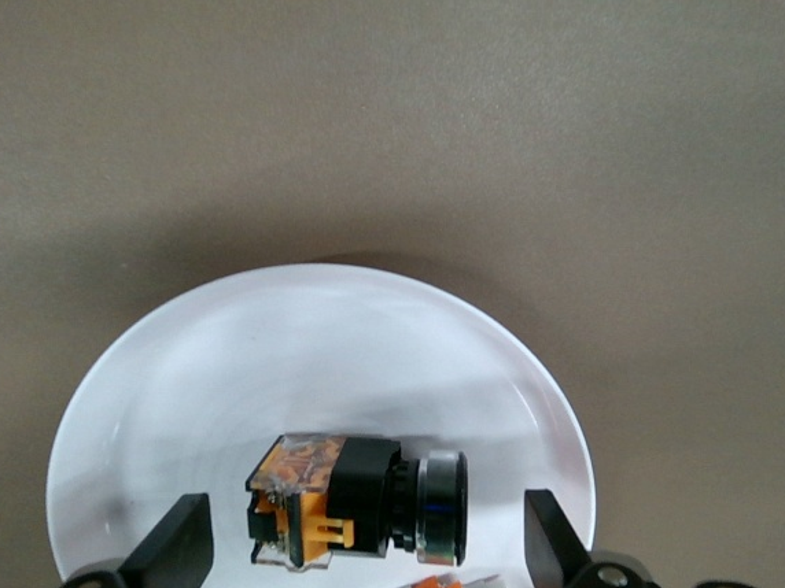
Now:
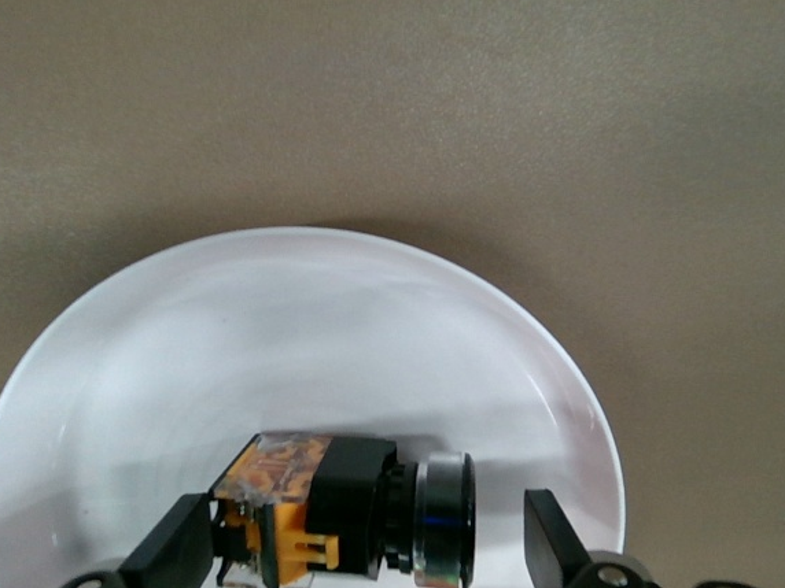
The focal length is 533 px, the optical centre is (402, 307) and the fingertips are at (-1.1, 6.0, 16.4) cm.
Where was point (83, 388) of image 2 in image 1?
[132, 396]
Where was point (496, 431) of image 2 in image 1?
[486, 432]
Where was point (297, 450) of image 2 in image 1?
[316, 449]
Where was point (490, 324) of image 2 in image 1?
[481, 342]
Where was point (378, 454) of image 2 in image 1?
[385, 452]
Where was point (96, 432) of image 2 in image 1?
[144, 433]
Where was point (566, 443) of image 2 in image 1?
[545, 442]
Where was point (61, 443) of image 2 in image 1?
[114, 443]
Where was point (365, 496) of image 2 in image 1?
[375, 488]
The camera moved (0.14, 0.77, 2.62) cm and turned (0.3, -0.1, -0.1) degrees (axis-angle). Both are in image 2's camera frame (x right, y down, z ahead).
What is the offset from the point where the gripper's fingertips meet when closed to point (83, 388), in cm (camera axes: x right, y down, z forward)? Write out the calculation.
Match in image 1: (132, 396)
Lens distortion: small
Corrected for the turn = (132, 396) rotated by (-0.3, 0.1, 0.1) degrees = (133, 398)
Shift in x = 133 - 83 = 50 px
Pixels from centre = 133 - 402 = -269 px
Depth = (focal length * move right - pixels from centre * move ahead) / shift = (533 * 0.14 - (-269) * 2.62) / 50 = (74.62 - (-704.78)) / 50 = 779.4 / 50 = 15.6 cm
Right of the camera ≈ -9.5 cm
Down from the camera ≈ 2.4 cm
From the fingertips = (right, down, depth) - fingertips = (-9.5, 2.4, 15.6) - (-1.1, 6.0, 16.4) = (-8.4, -3.6, -0.8) cm
Between the fingers? no
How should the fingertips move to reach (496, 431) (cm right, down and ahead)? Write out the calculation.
Match in image 1: (486, 432)
Lens distortion: small
Corrected for the turn = (486, 432) rotated by (-0.3, 0.1, 0.1) degrees = (487, 435)
Shift in x = 487 - 496 = -9 px, too small to triangulate
Estimated depth ≈ 16.2 cm
Right of the camera = (x - centre x) * depth / focal length = (496 - 402) * 16.2 / 533 = 2.9 cm
Down from the camera = (y - centre y) * depth / focal length = (431 - 307) * 16.2 / 533 = 3.8 cm
From the fingertips = (right, down, depth) - fingertips = (2.9, 3.8, 16.2) - (-1.1, 6.0, 16.4) = (4.0, -2.2, -0.2) cm
Between the fingers? no
